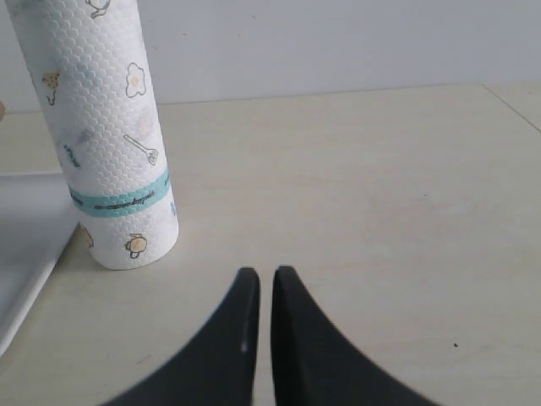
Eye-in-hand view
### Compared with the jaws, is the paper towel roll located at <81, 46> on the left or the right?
Left

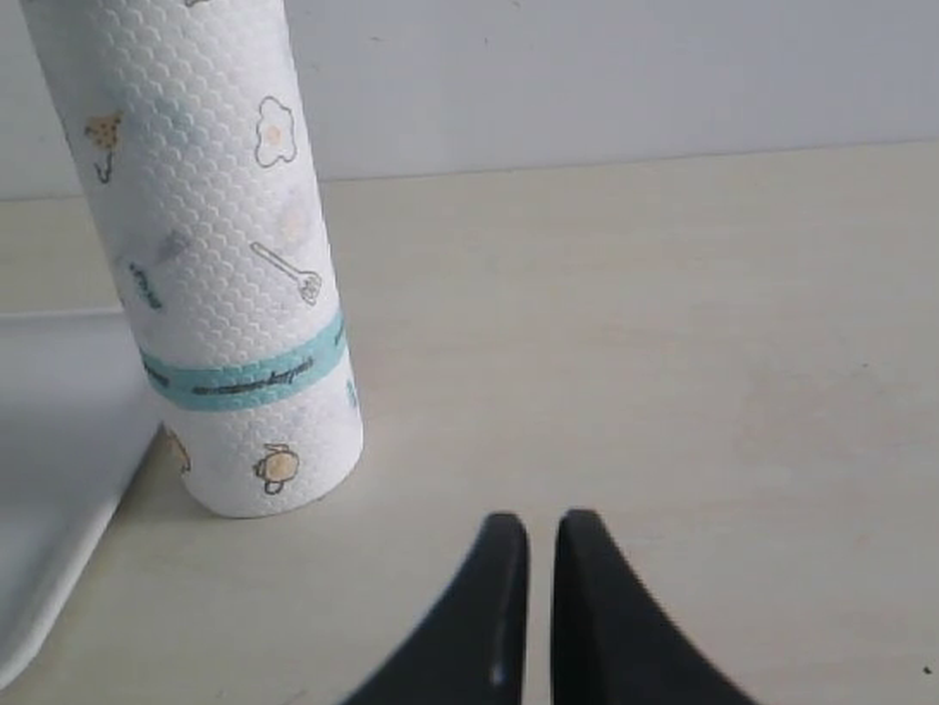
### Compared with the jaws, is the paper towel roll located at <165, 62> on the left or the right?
Left

